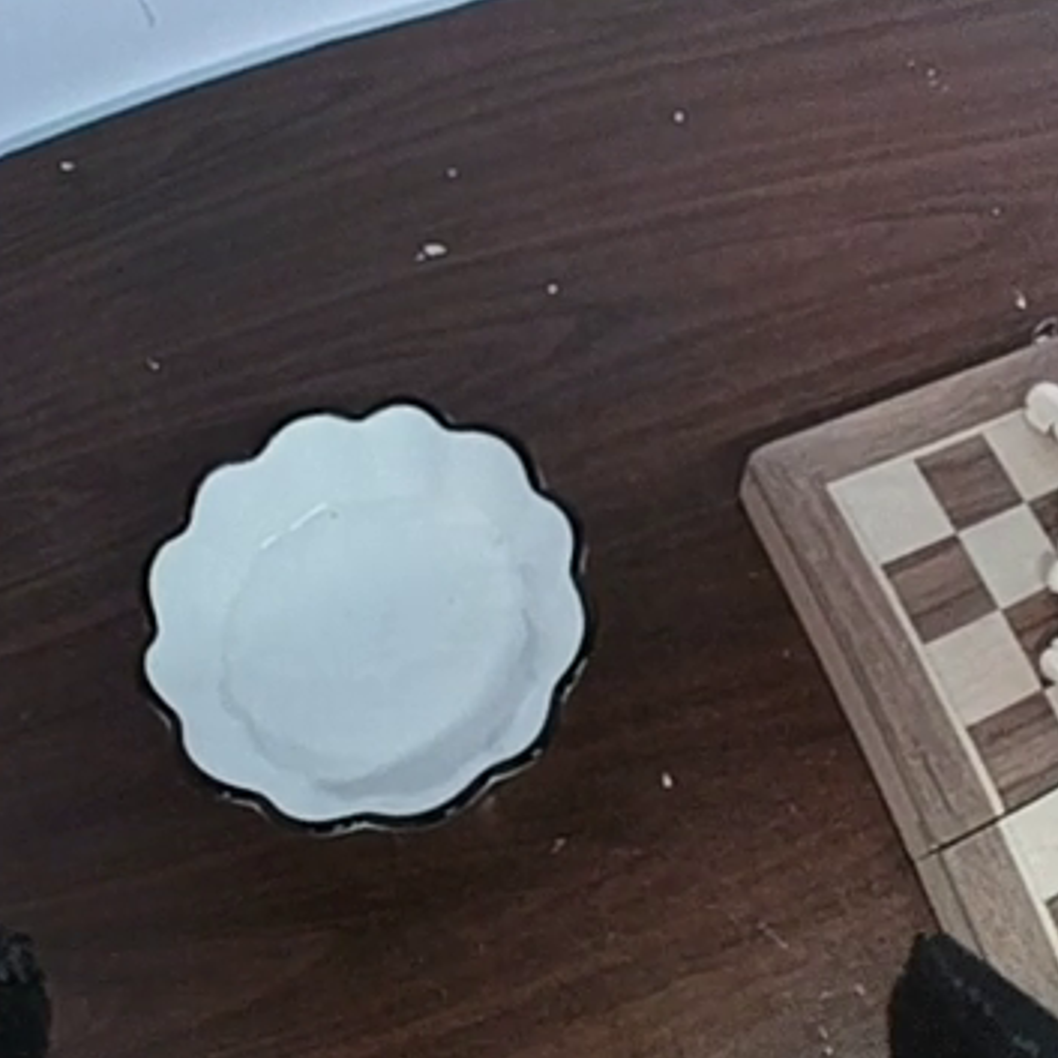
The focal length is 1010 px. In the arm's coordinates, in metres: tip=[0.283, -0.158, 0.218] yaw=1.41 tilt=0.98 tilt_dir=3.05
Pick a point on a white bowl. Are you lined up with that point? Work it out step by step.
White bowl: at (364, 612)
Spot straight below the gripper: (548, 1029)
Offset right in the picture ≈ -0.058 m
Offset up in the picture ≈ 0.132 m
Picture right, in the arm's axes = (cos(yaw), sin(yaw)) = (cos(1.41), sin(1.41)) = (0.160, 0.987)
Picture up, in the arm's axes = (-sin(yaw), cos(yaw)) = (-0.987, 0.160)
Move = offset right * picture right + offset up * picture up = -0.058 * (0.160, 0.987) + 0.132 * (-0.987, 0.160) = (-0.140, -0.036) m
New position = tip + move = (0.283, -0.158) + (-0.140, -0.036) = (0.143, -0.194) m
Length of the move = sqrt((-0.140)^2 + (-0.036)^2) = 0.145 m
Lined up (within 0.02 m)? 0.145 >= 0.02, so no
